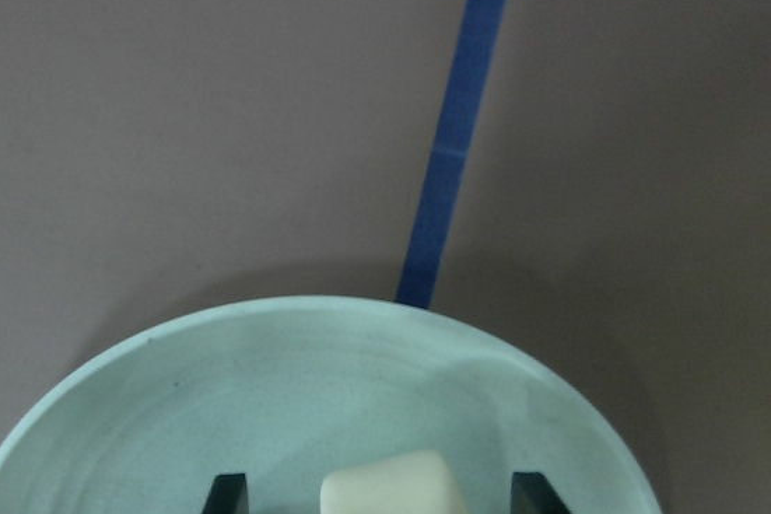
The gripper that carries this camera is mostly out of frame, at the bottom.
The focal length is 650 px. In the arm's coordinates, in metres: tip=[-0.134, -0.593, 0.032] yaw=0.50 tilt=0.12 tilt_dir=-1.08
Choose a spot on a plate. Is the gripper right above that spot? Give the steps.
Plate: pixel (290, 390)
Where the gripper would land: (377, 505)
Gap right in the picture ≈ -0.023 m
Gap up in the picture ≈ 0.018 m
Picture right, in the arm's axes = (cos(yaw), sin(yaw)) = (cos(0.50), sin(0.50)) = (0.878, 0.479)
Picture up, in the arm's axes = (-sin(yaw), cos(yaw)) = (-0.479, 0.878)
Move = gap right × picture right + gap up × picture up = -0.023 × (0.878, 0.479) + 0.018 × (-0.479, 0.878) = (-0.029, 0.005) m
Goal = tip + move = (-0.134, -0.593) + (-0.029, 0.005) = (-0.163, -0.588) m
Distance to move = √((-0.029)² + 0.005²) = 0.029 m
Lined up (within 0.02 m)? 0.029 ≥ 0.02, so no
